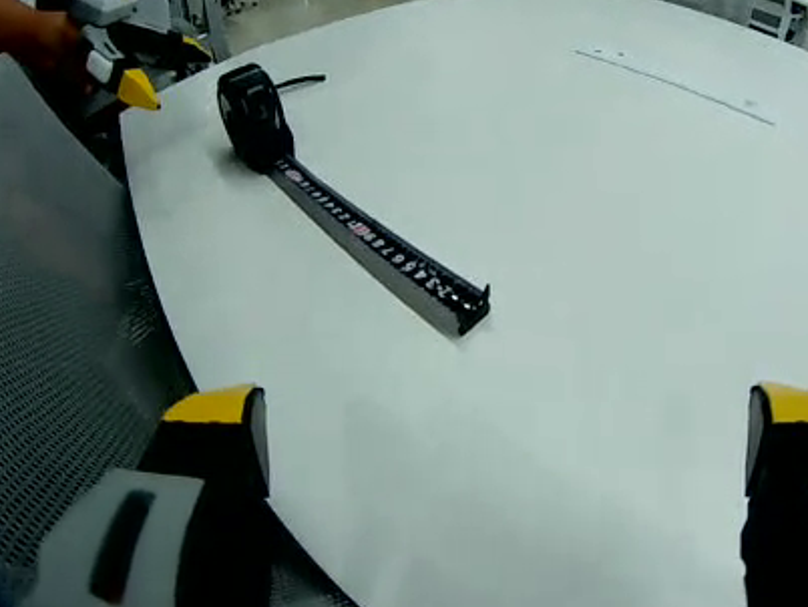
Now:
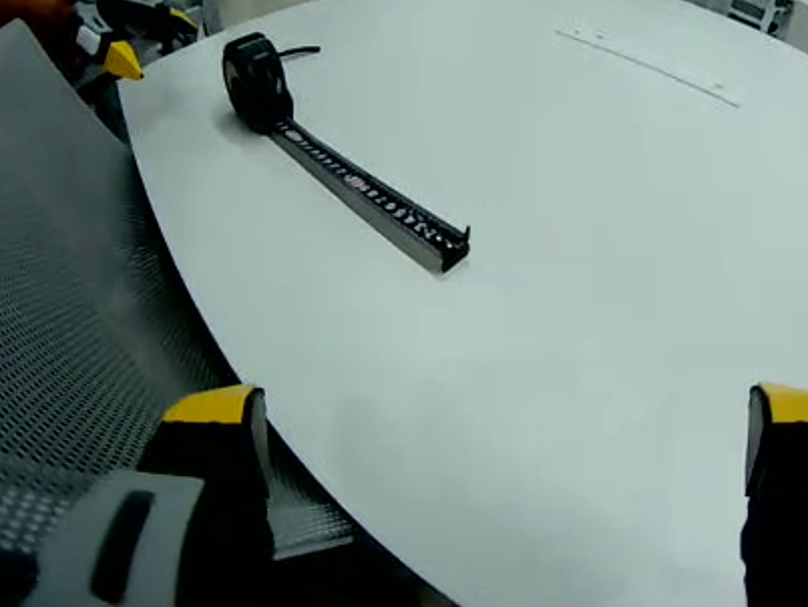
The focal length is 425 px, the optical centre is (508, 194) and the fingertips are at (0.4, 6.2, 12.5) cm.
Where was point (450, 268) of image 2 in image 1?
[468, 331]
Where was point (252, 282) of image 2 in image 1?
[246, 343]
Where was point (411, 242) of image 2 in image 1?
[423, 301]
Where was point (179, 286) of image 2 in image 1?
[170, 342]
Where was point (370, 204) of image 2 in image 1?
[376, 255]
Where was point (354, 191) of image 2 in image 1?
[359, 241]
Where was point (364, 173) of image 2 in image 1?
[370, 220]
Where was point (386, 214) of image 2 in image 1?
[394, 268]
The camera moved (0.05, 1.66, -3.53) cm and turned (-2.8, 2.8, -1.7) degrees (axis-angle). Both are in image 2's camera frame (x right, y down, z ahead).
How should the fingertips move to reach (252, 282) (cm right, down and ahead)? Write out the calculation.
In image 1: (246, 343)
Lens distortion: too large to triangulate
Depth ≈ 23.5 cm
Right of the camera ≈ -16.6 cm
Down from the camera ≈ 5.7 cm
Offset = (right, down, depth) - fingertips = (-16.6, 5.7, 23.5) - (0.4, 6.2, 12.5) = (-17.0, -0.5, 11.0) cm
Between the fingers? no
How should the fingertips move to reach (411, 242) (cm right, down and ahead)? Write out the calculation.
In image 1: (423, 301)
Lens distortion: too large to triangulate
Depth ≈ 26.8 cm
Right of the camera ≈ -6.3 cm
Down from the camera ≈ 3.1 cm
Offset = (right, down, depth) - fingertips = (-6.3, 3.1, 26.8) - (0.4, 6.2, 12.5) = (-6.7, -3.1, 14.3) cm
Between the fingers? no
